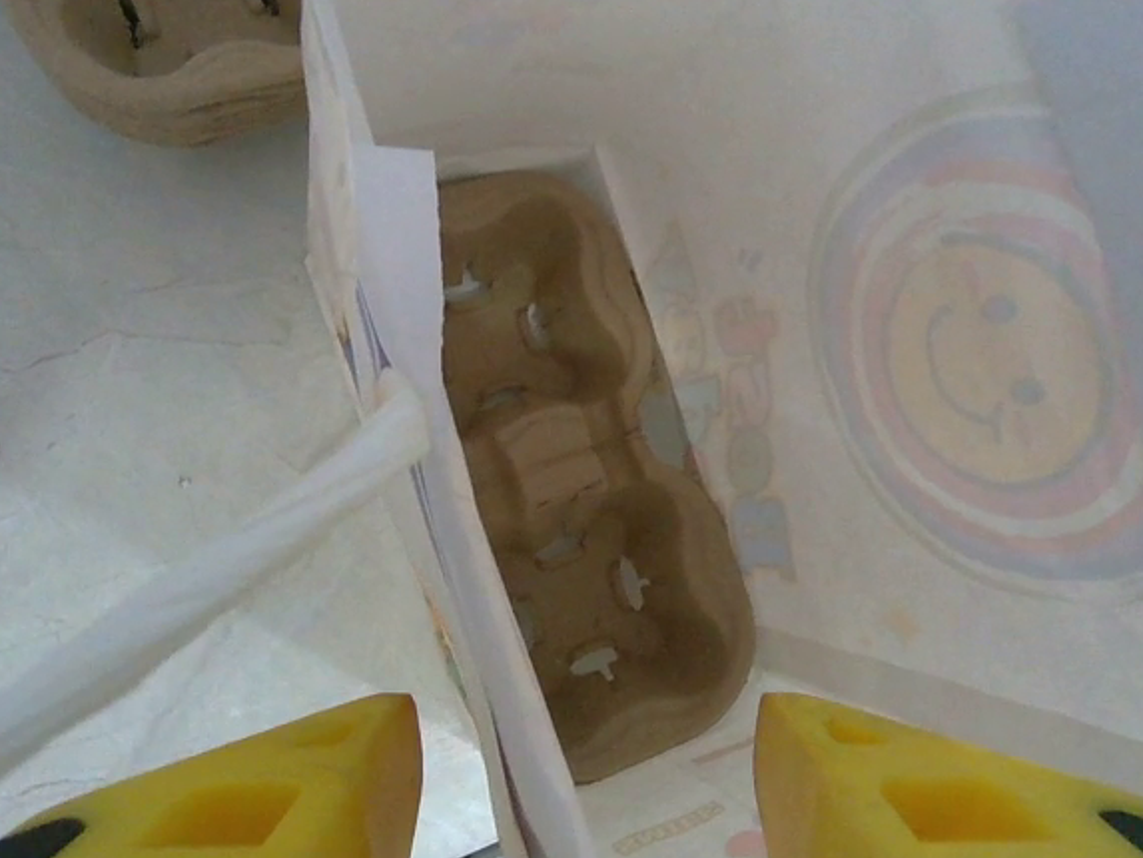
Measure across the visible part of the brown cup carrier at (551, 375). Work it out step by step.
Physical size ≈ 21.8 cm
Endpoints: (482, 177), (680, 743)
Size in the image = √((680 - 482)² + (743 - 177)²) = 600 px
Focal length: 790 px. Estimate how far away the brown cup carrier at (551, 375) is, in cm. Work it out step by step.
Distance from the camera = focal length × physical size / size in the image = 790 × 21.8 / 600 = 28.7 cm
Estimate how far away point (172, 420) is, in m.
0.29
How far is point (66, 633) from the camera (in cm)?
27.4
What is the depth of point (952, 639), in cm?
21.4
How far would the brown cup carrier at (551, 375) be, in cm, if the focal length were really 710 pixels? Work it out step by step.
Distance from the camera = focal length × physical size / size in the image = 710 × 21.8 / 600 = 25.8 cm
